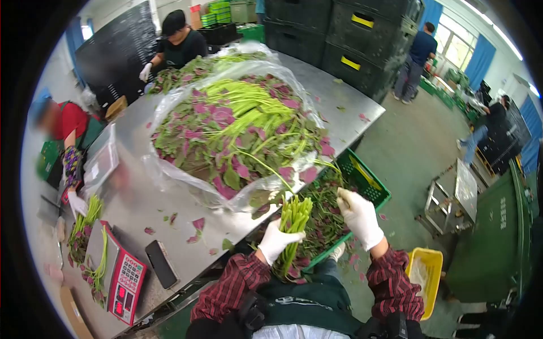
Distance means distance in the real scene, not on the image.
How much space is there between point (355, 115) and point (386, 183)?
1.149m

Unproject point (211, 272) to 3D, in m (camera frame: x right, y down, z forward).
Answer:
(-0.232, 0.292, 0.443)

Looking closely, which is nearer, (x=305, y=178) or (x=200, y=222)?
(x=200, y=222)

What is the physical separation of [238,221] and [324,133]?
0.474 metres

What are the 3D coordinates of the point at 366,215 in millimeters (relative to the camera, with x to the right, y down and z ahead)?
(159, 74, 316)

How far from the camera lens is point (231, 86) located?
0.603 metres

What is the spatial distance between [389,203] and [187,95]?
179.9 centimetres

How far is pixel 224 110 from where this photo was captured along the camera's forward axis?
50.4 centimetres

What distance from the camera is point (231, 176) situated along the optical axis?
1.544 feet

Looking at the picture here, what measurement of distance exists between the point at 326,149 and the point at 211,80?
1.792 feet

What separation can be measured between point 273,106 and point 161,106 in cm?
45.6

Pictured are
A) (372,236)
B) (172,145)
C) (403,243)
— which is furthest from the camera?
(403,243)

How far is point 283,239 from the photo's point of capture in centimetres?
36.6

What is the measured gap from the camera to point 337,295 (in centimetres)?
49.3

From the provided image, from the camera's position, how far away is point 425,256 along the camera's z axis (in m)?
0.973

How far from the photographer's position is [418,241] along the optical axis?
1286mm

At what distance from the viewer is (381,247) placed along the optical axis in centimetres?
30.5

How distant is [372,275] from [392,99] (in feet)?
9.884

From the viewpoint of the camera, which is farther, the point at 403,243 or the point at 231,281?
the point at 403,243

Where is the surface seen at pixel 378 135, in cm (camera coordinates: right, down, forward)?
(116.8, -54.0, 194.5)

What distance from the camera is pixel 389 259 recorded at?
0.287m

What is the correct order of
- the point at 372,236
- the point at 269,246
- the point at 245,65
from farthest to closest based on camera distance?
the point at 245,65 → the point at 269,246 → the point at 372,236

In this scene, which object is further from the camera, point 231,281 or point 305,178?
point 305,178
